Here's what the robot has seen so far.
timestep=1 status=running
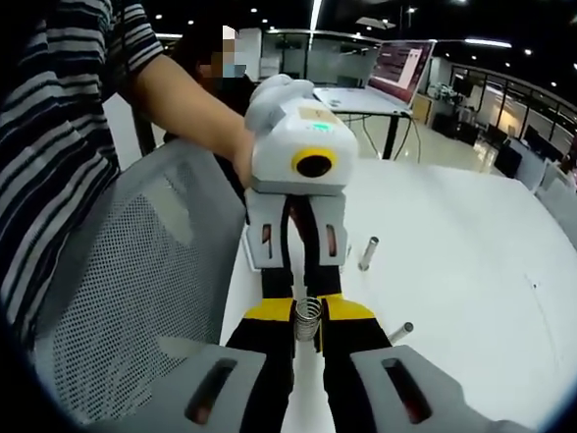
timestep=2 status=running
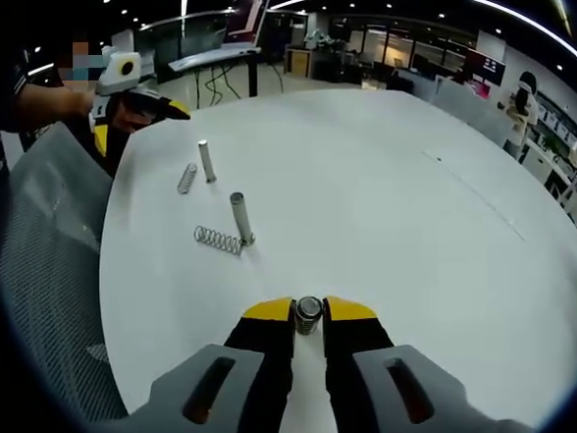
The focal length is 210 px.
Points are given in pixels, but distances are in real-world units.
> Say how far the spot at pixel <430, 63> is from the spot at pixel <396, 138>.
About 175.6in.
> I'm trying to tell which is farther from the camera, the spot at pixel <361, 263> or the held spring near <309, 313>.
The spot at pixel <361, 263>.
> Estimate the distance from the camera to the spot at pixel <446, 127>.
About 20.3in.
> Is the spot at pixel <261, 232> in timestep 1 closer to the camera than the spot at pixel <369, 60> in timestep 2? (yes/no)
Yes.
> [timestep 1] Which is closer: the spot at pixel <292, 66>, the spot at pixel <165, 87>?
The spot at pixel <165, 87>.
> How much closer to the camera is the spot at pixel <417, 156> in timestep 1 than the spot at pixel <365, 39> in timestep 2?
30.3in.
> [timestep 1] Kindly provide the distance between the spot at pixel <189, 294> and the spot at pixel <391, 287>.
About 10.3in.
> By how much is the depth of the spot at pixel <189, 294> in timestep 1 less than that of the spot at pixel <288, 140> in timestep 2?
4.9in.
